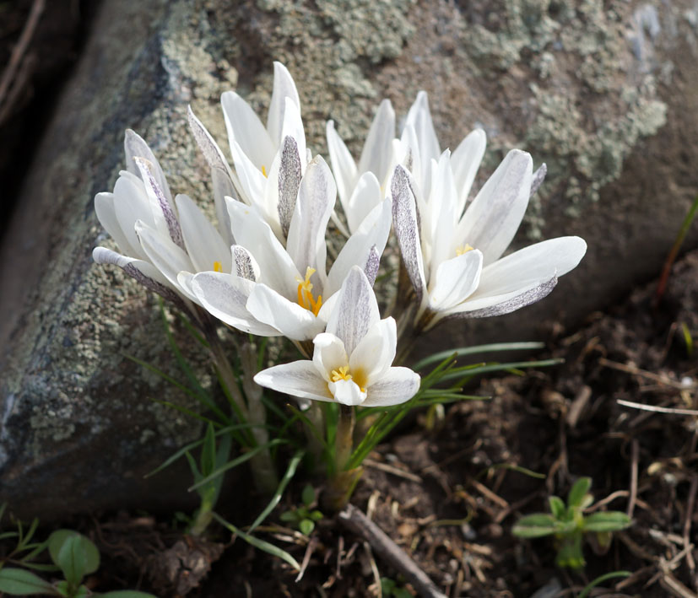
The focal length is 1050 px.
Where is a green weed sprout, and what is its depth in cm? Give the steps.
Position in the image: (572, 524)
Edges: (512, 532), (629, 517)
Span in the image = √((629 − 512)² + (532 − 517)²) = 118 px
Physical span ≈ 3.0 cm
Distance from the camera = focal length × physical span / span in the image = 1050 × 3.0 / 118 = 26.7 cm
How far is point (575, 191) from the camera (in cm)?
30.7
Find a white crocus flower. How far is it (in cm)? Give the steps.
Position in the image: (293, 266)
Edges: (222, 320), (389, 200)
Span in the image = √((389 − 222)² + (320 − 200)²) = 206 px
Physical span ≈ 4.1 cm
Distance from the camera = focal length × physical span / span in the image = 1050 × 4.1 / 206 = 20.9 cm
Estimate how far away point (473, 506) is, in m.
0.29
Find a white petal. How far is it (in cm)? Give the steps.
Position in the image: (523, 277)
Edges: (446, 313), (584, 242)
Span in the image = √((584 − 446)² + (313 − 242)²) = 155 px
Physical span ≈ 3.3 cm
Distance from the camera = focal length × physical span / span in the image = 1050 × 3.3 / 155 = 22.4 cm
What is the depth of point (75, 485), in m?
0.26
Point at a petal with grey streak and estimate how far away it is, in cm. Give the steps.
Position in the image: (408, 228)
Edges: (397, 166), (419, 301)
Span in the image = √((419 − 397)² + (301 − 166)²) = 137 px
Physical span ≈ 2.8 cm
Distance from the camera = focal length × physical span / span in the image = 1050 × 2.8 / 137 = 21.5 cm
